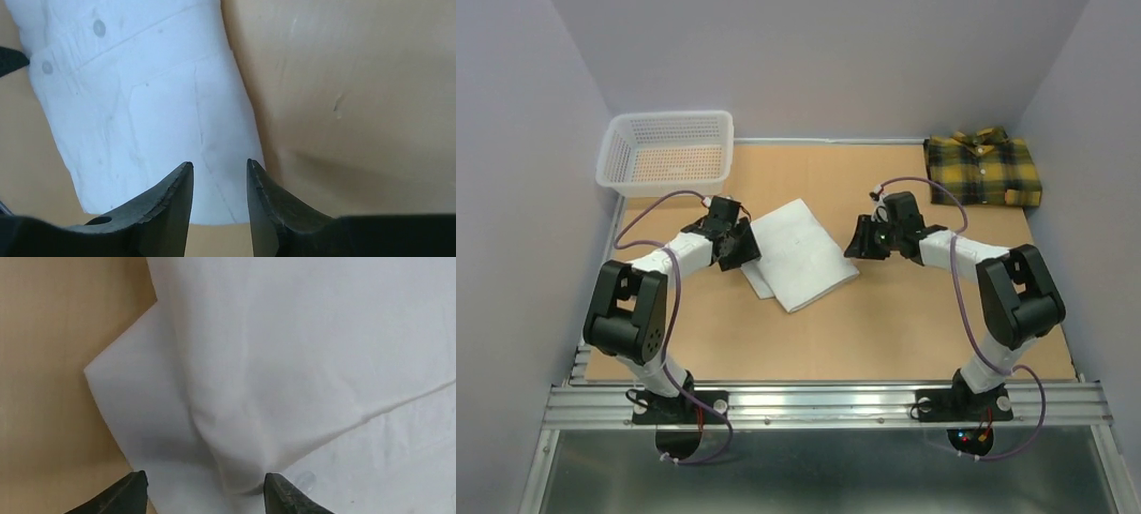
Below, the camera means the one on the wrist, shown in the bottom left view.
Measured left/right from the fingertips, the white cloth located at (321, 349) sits 49 millimeters right.
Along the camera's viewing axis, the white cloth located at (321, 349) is 155 millimeters out.
